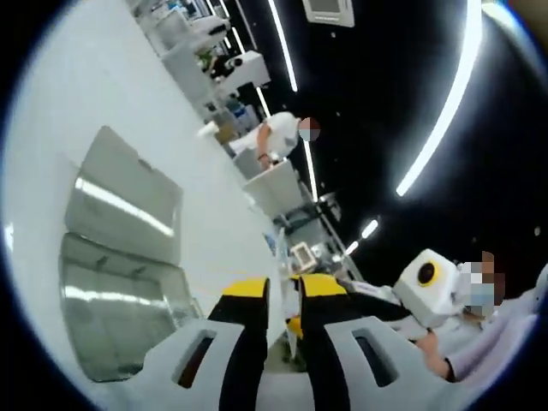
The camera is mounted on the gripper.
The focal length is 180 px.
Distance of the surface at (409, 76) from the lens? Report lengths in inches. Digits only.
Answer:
52.9
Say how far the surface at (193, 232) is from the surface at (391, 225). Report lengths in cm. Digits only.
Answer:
400.1
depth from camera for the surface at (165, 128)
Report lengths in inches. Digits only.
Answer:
17.4
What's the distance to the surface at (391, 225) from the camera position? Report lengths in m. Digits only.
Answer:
3.381
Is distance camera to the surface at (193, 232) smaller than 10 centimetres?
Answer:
no
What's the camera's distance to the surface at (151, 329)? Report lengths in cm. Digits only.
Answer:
12.7
